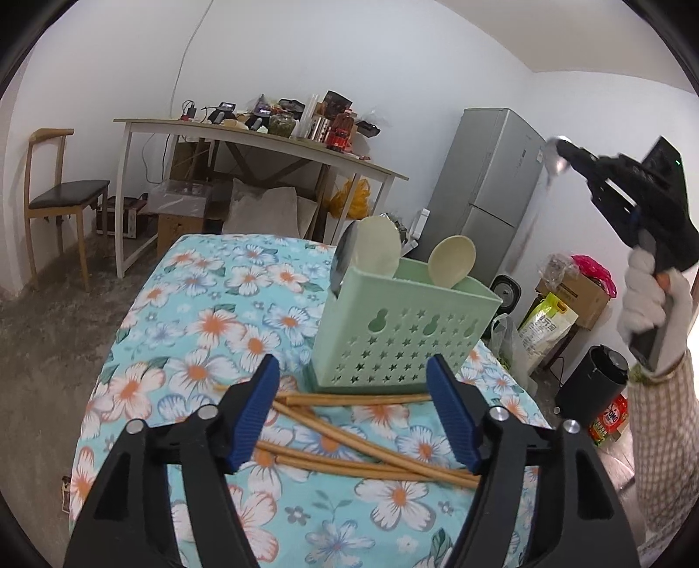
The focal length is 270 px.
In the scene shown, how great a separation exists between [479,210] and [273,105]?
5.488 ft

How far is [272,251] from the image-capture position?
453 mm

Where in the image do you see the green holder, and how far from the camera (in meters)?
(402, 332), 0.236 meters

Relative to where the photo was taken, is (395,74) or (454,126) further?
(454,126)

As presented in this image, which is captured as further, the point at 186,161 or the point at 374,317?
the point at 186,161

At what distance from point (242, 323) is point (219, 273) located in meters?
0.12

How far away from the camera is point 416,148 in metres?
2.08

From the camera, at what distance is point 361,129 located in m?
1.74

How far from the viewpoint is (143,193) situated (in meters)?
1.46

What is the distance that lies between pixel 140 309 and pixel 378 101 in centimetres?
229.4

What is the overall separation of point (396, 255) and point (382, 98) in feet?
7.31

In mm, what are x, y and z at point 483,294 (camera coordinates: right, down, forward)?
(158, 0, 289)

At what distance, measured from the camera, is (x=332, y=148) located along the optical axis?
123.8cm

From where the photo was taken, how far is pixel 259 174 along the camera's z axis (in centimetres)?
172.6

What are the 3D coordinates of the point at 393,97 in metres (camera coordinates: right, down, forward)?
(0.372, -1.659, 1.801)

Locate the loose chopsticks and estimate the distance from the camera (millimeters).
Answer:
[351,441], 208 millimeters

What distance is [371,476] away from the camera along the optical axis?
0.612 ft

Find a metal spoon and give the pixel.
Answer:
(344, 258)

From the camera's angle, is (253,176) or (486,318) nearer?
(486,318)

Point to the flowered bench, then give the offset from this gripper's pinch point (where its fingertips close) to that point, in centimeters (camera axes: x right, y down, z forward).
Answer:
(192, 332), offset (-16.6, 0.5, 11.7)

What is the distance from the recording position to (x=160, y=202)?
92.3 centimetres
